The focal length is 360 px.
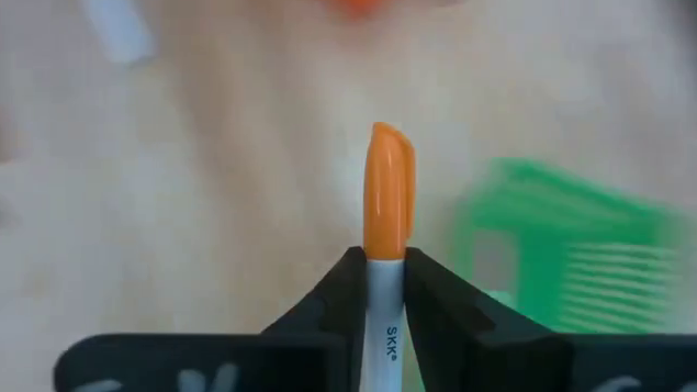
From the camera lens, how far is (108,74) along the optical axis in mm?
204

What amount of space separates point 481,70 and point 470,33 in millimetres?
28

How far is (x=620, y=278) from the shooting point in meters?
0.203

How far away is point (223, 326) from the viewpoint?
0.643 ft

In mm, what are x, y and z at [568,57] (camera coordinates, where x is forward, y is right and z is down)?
(263, 164, -103)

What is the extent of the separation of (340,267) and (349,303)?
2.0 centimetres

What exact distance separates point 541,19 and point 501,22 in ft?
0.114

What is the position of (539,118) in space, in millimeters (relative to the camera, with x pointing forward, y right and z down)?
(251, 136, -55)

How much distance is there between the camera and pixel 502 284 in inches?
8.98

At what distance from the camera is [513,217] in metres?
0.226

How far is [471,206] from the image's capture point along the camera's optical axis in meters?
0.232

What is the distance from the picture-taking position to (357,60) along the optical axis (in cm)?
23.3

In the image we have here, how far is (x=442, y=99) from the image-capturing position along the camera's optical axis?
0.240 meters

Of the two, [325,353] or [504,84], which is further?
[504,84]

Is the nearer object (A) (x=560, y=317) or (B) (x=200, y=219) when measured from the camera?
(B) (x=200, y=219)

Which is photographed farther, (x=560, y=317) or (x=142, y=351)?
(x=560, y=317)

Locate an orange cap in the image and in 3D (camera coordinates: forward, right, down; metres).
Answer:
(389, 180), at (0.096, 0.011, -0.004)

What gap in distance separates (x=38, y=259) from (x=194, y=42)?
0.483 ft
